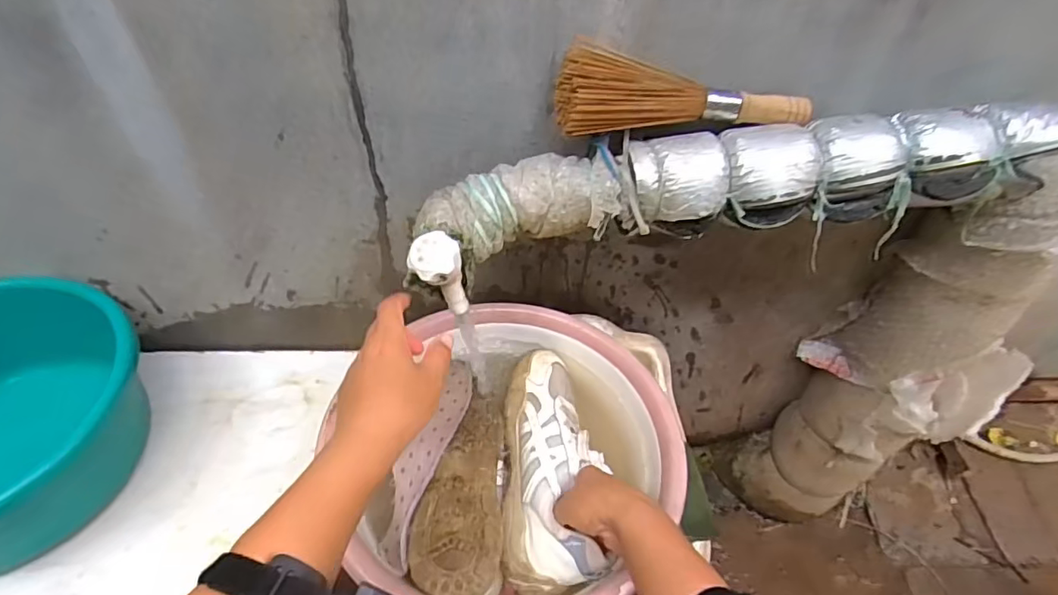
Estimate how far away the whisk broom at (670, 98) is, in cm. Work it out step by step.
Edges: (554, 96), (809, 98)
Actual size ~ 23.9 cm
Size in pixels = sqrt((809 - 554)**2 + (98 - 96)**2) = 255 px
Focal length ~ 560 px
Distance from the camera = focal length * actual size / size in pixels = 560 * 23.9 / 255 = 52.5 cm
